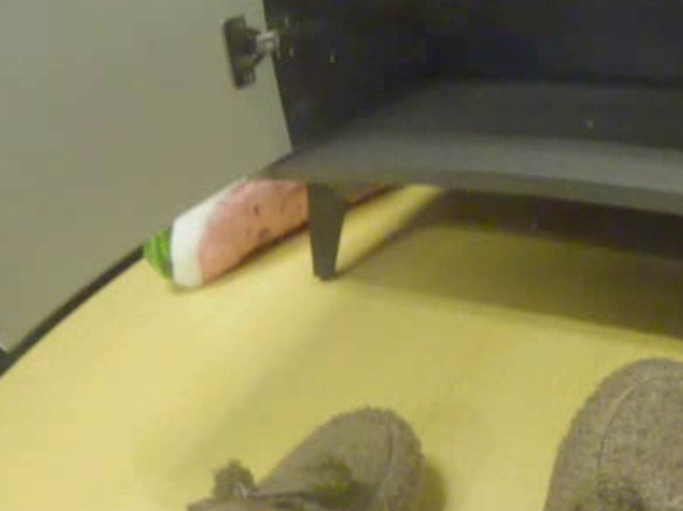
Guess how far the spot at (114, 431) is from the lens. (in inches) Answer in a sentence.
The estimated depth of the spot at (114, 431) from the camera is 15.4 inches.
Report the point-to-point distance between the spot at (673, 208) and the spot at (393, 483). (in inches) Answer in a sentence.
The actual distance between the spot at (673, 208) and the spot at (393, 483) is close to 8.1 inches.
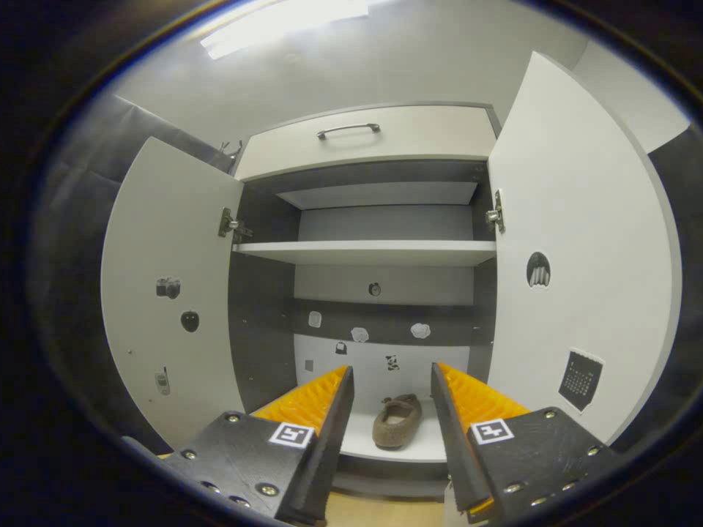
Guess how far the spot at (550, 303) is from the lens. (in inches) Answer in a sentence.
The estimated depth of the spot at (550, 303) from the camera is 5.1 inches.
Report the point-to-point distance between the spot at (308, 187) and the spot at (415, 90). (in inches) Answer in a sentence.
The actual distance between the spot at (308, 187) and the spot at (415, 90) is close to 48.9 inches.
